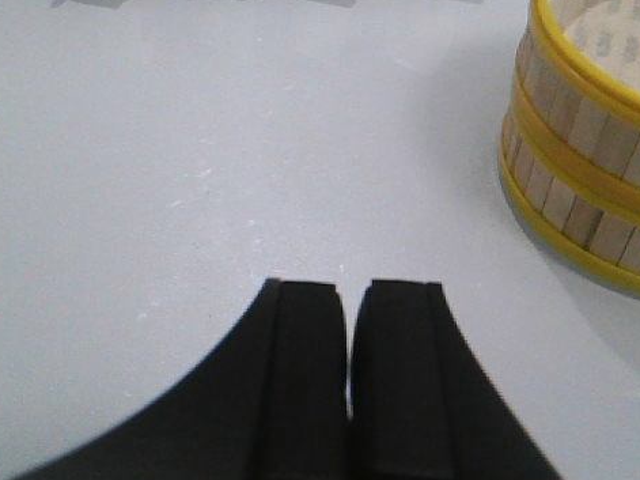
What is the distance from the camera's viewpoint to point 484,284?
40.3cm

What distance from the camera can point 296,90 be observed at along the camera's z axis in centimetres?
52.2

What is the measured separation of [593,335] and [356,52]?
0.300 meters

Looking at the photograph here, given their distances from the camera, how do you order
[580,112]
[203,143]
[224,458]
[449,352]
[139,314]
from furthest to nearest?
1. [203,143]
2. [139,314]
3. [580,112]
4. [449,352]
5. [224,458]

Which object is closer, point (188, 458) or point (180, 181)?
point (188, 458)

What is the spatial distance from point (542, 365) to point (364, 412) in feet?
1.025

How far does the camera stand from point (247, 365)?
88 millimetres

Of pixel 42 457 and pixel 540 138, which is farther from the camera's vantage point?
pixel 540 138

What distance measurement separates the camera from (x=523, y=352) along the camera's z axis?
1.228 ft

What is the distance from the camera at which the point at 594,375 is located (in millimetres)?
365

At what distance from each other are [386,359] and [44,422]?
316 mm

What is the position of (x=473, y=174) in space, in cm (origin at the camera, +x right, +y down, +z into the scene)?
(10.7, -4.5, 45.9)

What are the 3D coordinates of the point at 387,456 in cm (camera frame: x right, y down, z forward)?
(0.8, 2.3, 7.5)

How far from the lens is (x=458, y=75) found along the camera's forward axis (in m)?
0.529

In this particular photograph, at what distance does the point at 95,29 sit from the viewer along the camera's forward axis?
579mm

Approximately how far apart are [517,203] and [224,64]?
266 millimetres

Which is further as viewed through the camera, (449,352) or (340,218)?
(340,218)

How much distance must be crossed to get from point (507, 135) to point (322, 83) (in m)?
0.162

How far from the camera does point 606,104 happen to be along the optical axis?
12.76 inches

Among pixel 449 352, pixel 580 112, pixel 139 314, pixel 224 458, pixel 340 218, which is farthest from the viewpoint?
pixel 340 218

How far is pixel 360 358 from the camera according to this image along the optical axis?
9.7 cm

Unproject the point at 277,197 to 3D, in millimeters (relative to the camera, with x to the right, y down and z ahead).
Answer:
(-28, -29, 451)
